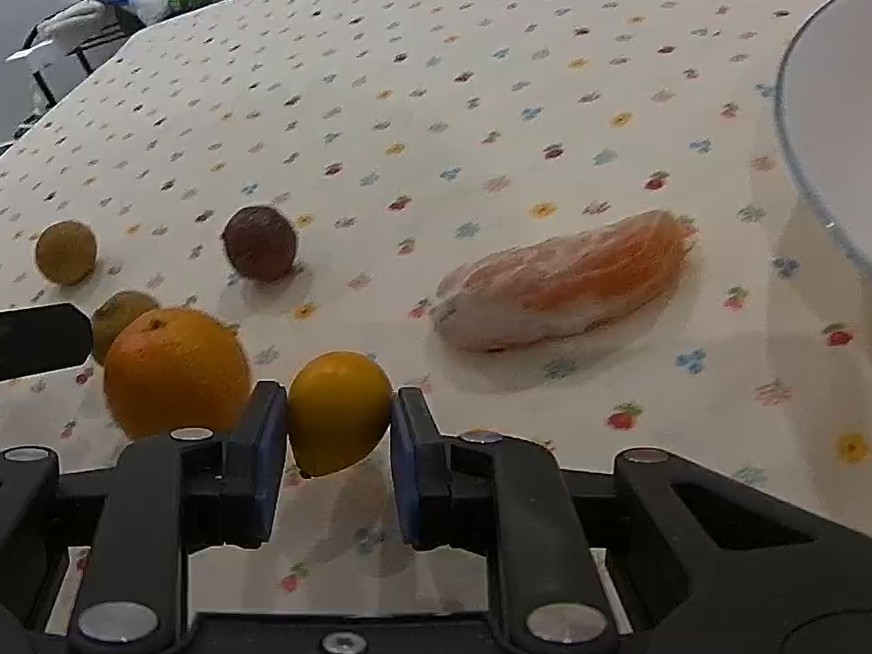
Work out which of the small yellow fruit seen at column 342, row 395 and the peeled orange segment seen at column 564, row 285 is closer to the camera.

The small yellow fruit

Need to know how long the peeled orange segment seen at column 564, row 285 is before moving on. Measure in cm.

Approximately 6.9 centimeters

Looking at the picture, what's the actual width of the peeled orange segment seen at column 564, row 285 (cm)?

Approximately 2.5 centimeters

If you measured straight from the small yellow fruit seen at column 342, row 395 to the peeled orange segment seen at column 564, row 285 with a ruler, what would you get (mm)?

Approximately 76 millimeters

